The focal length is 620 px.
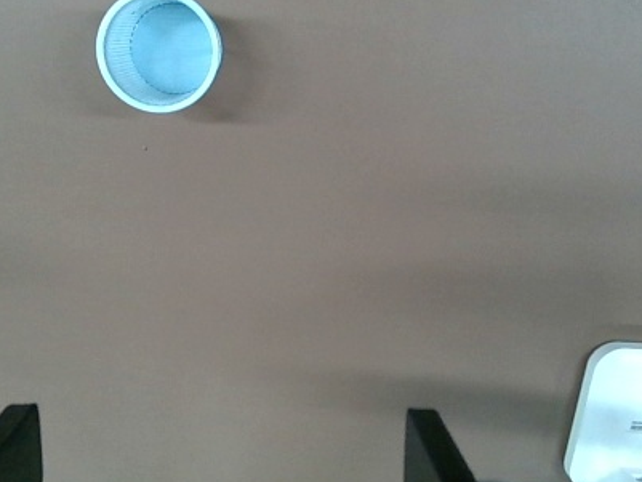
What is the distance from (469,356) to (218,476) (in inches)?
11.59

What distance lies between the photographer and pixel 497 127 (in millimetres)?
571

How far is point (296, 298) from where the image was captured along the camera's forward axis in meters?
0.61

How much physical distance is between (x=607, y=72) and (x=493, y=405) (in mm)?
345

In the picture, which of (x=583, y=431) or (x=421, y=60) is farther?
(x=583, y=431)

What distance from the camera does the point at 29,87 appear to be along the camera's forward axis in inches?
20.88

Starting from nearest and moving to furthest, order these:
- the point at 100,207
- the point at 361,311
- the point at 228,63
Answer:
the point at 228,63 → the point at 100,207 → the point at 361,311

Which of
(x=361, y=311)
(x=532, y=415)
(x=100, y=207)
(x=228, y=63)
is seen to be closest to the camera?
(x=228, y=63)

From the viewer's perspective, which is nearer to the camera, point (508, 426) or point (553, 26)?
point (553, 26)

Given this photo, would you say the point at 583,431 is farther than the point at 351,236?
Yes

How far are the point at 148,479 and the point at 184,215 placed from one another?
30.1 cm

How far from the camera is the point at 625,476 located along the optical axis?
0.67 metres

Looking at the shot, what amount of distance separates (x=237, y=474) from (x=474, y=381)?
0.27 m

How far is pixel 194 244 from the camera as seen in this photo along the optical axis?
1.929 ft

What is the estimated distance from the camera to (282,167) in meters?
0.57

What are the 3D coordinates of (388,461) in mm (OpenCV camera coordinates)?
(70, 233, 680)

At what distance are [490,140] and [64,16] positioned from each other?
397mm

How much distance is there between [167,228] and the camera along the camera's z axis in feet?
1.91

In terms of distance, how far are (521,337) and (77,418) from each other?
0.46 metres

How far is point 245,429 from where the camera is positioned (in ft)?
2.16

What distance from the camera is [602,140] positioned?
1.908 ft

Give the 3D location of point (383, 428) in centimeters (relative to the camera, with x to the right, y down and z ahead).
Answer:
(6.4, 19.4, 66.7)

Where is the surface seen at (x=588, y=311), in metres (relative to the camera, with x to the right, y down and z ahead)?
(0.262, 0.068, 0.637)
